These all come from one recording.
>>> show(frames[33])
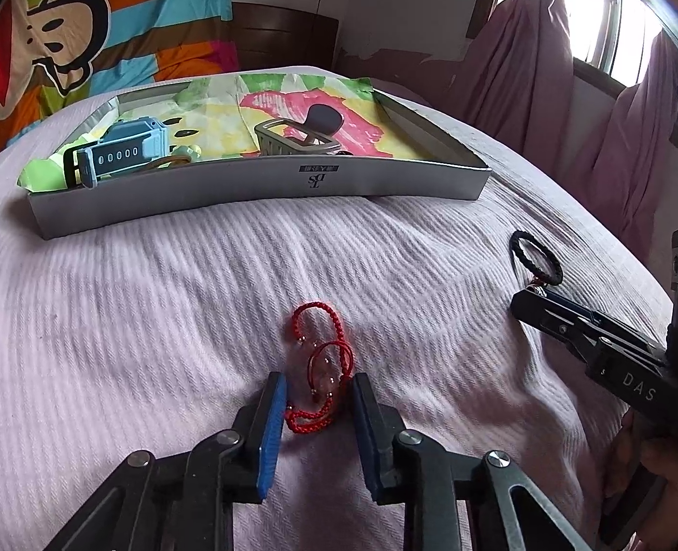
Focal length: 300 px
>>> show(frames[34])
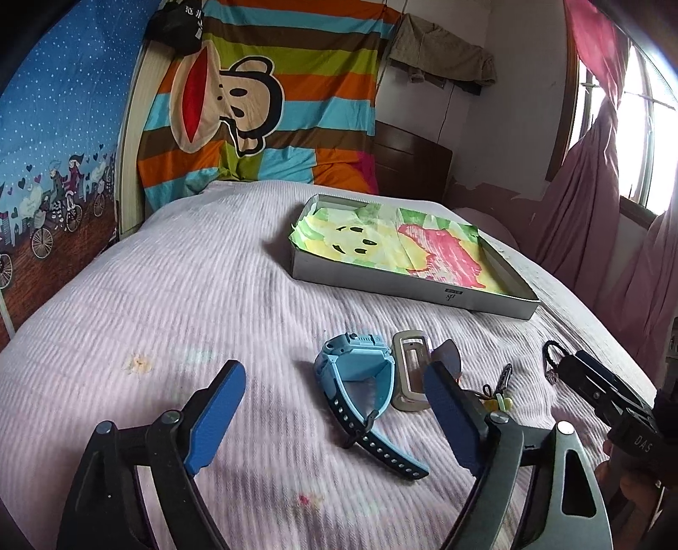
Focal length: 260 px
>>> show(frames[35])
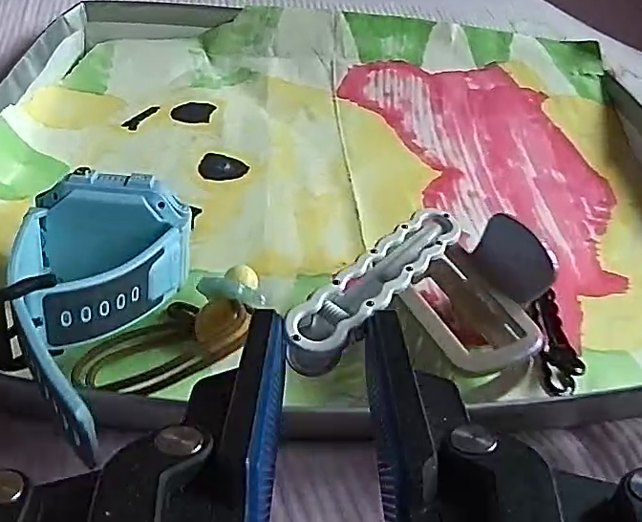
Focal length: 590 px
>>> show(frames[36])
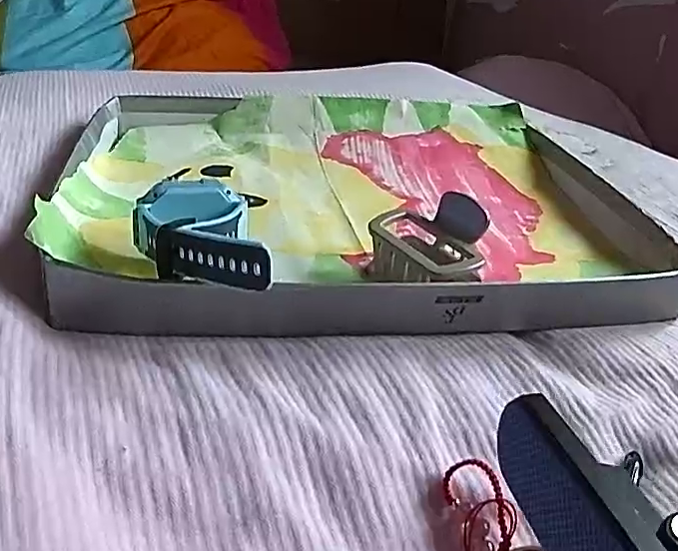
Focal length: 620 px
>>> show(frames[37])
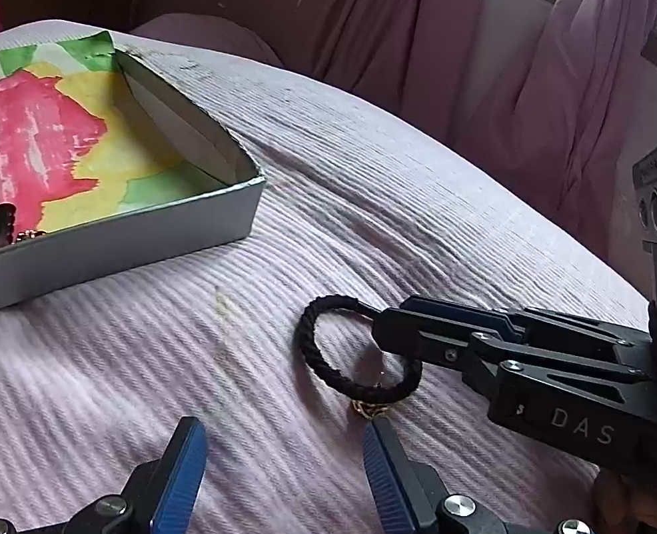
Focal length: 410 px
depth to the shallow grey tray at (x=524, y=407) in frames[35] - 16.3 centimetres
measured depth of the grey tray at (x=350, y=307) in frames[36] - 26.4 centimetres
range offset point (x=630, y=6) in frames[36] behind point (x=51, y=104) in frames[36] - 75.1 centimetres
